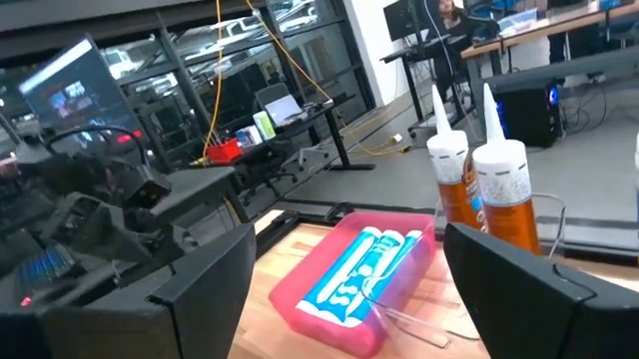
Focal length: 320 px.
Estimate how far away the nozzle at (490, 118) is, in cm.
33.2
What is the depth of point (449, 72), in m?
3.190
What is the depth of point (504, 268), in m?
0.076
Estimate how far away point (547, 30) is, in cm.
222.2
